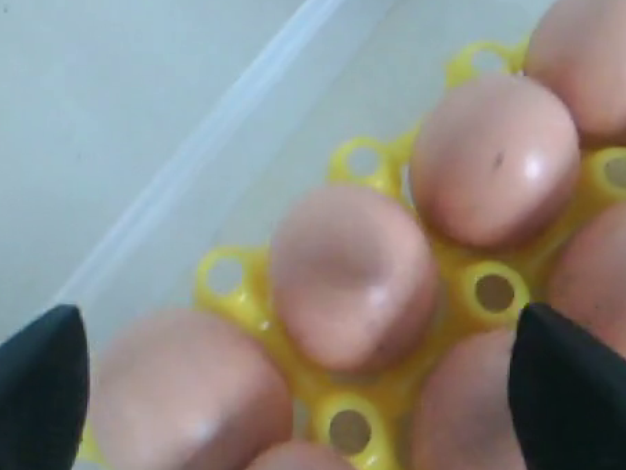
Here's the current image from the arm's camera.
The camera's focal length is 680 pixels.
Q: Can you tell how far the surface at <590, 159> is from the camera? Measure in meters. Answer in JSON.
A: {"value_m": 0.177}
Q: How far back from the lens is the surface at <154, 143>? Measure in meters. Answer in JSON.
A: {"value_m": 0.241}
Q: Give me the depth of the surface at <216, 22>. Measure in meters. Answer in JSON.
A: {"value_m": 0.261}
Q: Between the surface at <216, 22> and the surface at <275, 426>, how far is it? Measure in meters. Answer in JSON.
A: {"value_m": 0.165}
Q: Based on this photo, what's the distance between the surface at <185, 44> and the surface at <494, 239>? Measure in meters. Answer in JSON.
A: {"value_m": 0.148}
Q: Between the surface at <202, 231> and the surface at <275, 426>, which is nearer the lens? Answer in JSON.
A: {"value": "surface at <275, 426>"}
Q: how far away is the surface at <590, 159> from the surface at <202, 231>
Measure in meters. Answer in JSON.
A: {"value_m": 0.120}
